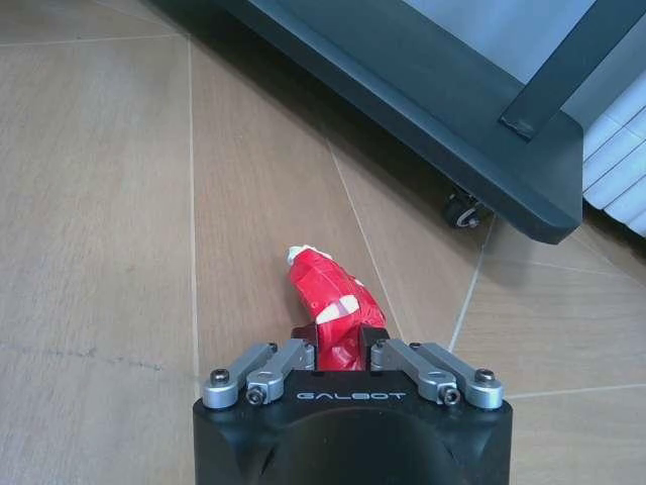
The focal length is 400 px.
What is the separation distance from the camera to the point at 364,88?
1.090 ft

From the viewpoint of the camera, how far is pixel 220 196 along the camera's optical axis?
293mm

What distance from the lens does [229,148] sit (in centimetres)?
33.6

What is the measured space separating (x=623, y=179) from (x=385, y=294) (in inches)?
18.14

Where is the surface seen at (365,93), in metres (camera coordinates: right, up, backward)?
(0.040, 0.129, -0.334)

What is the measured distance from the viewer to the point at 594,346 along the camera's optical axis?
1.233 ft

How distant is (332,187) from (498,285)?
182mm

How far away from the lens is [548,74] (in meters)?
0.382

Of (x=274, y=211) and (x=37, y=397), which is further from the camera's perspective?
(x=274, y=211)

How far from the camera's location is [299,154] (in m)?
0.376

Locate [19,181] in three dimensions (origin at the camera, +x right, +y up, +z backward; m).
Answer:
(-0.174, 0.037, -0.228)

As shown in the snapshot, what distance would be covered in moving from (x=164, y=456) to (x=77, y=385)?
50 mm

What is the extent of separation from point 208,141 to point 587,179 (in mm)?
531

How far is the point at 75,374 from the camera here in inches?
6.98

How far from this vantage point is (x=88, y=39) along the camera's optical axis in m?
0.352

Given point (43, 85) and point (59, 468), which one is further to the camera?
point (43, 85)

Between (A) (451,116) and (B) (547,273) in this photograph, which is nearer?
(A) (451,116)

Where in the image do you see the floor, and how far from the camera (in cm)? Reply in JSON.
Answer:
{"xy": [101, 203], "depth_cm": 24.3}
